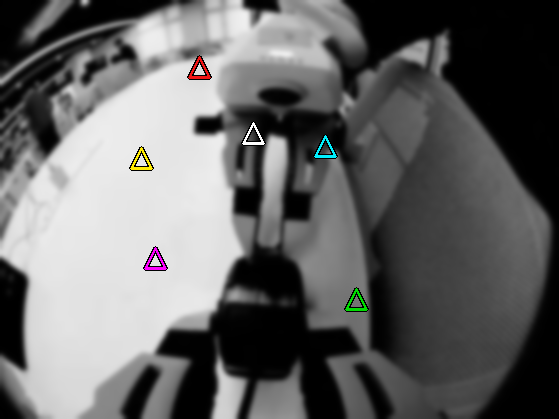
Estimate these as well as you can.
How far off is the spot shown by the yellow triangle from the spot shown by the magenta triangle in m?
0.209m
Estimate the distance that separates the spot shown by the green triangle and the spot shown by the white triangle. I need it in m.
0.174m
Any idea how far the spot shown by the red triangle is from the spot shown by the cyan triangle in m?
1.094m
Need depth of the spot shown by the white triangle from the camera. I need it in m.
0.139m
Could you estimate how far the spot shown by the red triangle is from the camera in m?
0.781m
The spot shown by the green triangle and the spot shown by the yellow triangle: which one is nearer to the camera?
the spot shown by the green triangle
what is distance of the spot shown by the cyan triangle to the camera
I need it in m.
0.141m
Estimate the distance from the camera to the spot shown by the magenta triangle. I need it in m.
0.170m
